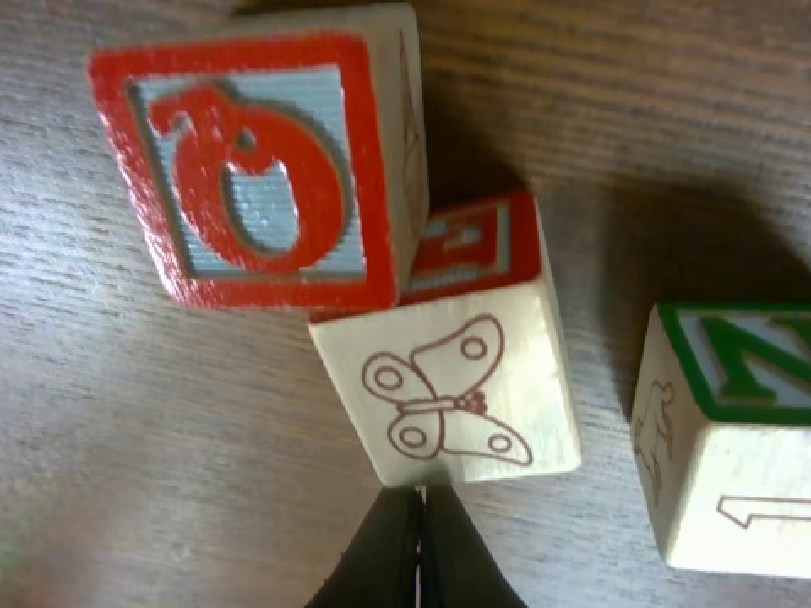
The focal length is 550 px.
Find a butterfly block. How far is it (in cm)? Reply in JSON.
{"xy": [445, 363], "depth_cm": 6.8}
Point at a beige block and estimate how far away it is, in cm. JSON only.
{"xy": [786, 497], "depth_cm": 7.1}
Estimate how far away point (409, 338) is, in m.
0.067
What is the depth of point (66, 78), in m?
0.086
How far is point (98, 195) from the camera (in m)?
0.096
